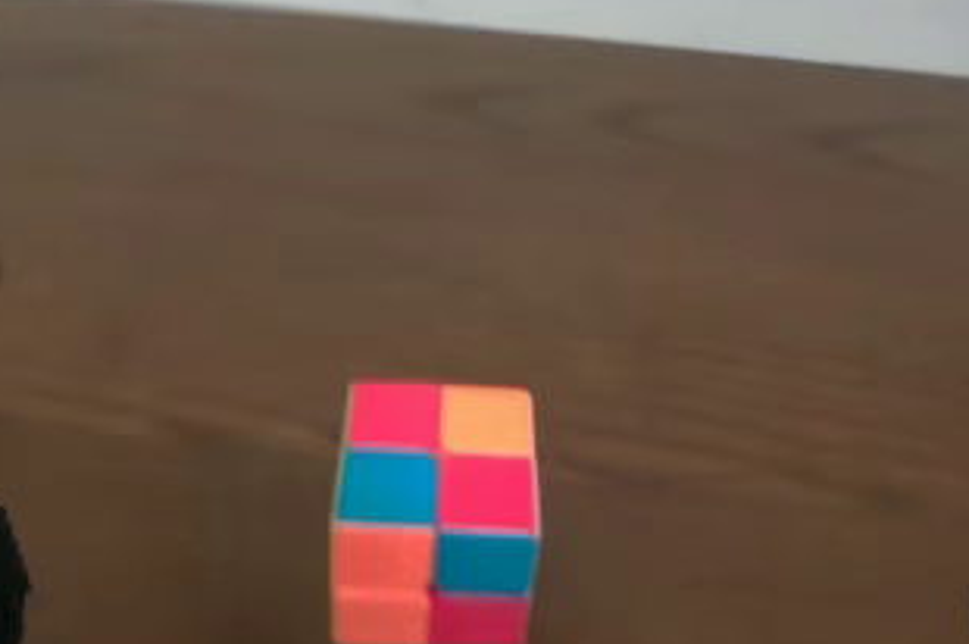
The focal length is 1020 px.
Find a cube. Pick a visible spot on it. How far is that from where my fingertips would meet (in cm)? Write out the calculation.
Where the fingertips would meet: at (476, 558), depth: about 9.5 cm
Cube: at (439, 479), depth: about 25.1 cm
Forward = object depth - fingertip depth = 25.1 - 9.5 = 15.6 cm
Right of the fingertips: about -1.1 cm
Down from the fingertips: about 3.6 cm
Distance = sqrt(forward^2 + right^2 + down^2) = sqrt(15.6^2 + (-1.1)^2 + 3.6^2) = 16.0 cm
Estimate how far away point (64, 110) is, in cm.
49.2
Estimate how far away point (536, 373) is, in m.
0.362
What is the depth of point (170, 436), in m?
0.322
